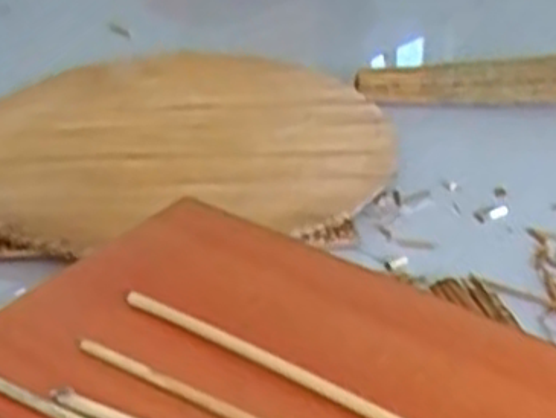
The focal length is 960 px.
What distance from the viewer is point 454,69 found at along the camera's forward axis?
1.379 metres

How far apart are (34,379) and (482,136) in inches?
34.32

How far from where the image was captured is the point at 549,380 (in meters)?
0.542

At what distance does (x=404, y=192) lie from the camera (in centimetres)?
118.0

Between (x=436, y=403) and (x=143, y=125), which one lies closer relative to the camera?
(x=436, y=403)

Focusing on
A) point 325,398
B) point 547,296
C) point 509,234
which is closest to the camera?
point 325,398

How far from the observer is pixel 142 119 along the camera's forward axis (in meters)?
1.300

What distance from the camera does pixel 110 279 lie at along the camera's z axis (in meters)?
0.625

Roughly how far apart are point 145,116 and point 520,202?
51.2 centimetres

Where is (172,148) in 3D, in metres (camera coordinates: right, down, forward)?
(-0.135, -0.077, 1.230)

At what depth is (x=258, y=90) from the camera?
1.406m

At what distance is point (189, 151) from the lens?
4.035 ft

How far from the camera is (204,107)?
137.8cm

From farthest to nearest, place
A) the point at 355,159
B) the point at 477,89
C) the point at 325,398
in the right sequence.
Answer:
the point at 477,89 → the point at 355,159 → the point at 325,398

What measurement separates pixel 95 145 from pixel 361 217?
1.137 feet

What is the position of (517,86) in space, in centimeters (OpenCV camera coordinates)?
(34.0, -17.4, 137.8)

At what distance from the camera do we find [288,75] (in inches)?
57.61

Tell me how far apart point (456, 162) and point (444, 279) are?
262 millimetres

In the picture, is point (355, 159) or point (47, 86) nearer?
point (355, 159)

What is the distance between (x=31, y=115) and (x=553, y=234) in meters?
0.692

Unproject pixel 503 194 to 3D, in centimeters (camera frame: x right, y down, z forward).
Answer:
(27.6, -1.8, 118.4)

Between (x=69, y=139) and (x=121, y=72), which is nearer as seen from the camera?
(x=69, y=139)

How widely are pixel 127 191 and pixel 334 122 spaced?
0.320 m
